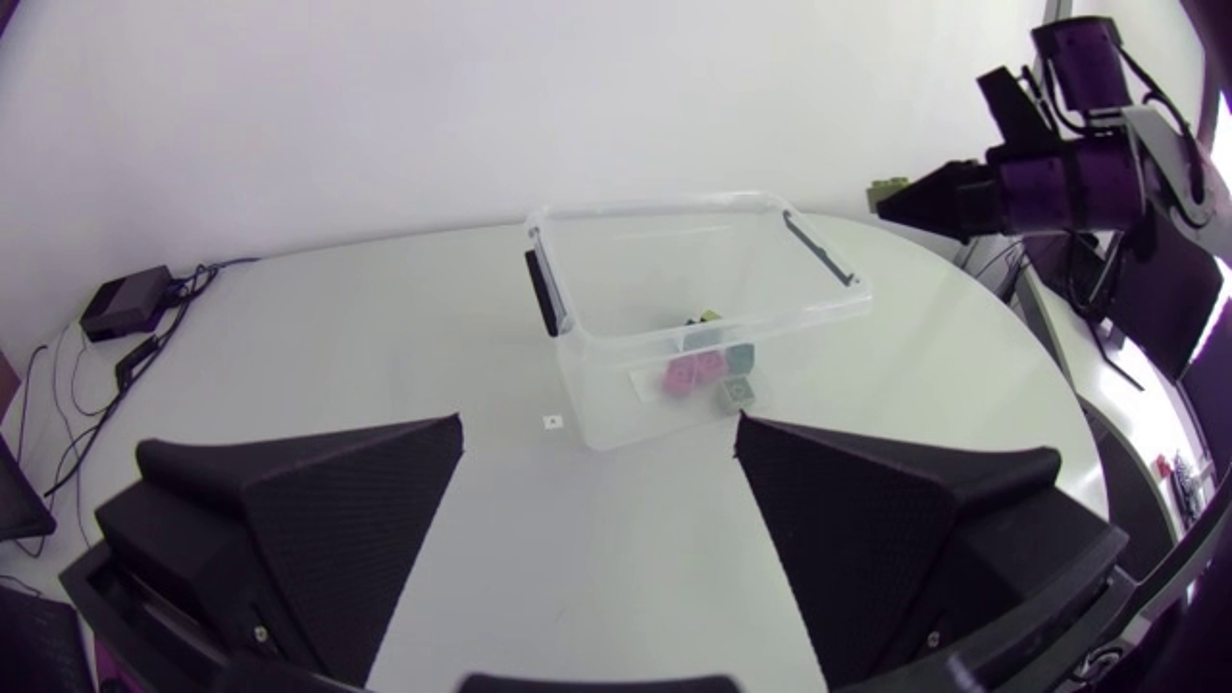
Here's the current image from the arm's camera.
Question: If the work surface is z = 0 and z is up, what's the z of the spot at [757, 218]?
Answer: Its height is 15 cm.

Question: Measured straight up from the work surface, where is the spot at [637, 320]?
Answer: It's 3 cm up.

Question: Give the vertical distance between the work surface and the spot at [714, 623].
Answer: It's 0 cm up.

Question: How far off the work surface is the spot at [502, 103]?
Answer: Its height is 20 cm.

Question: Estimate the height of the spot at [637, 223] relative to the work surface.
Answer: It's 15 cm up.

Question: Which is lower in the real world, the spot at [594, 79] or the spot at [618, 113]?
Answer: It's the spot at [618, 113].

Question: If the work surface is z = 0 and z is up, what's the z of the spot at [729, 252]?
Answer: Its height is 11 cm.

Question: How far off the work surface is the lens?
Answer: It's 37 cm up.

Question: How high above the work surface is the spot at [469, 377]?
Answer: It's 0 cm up.

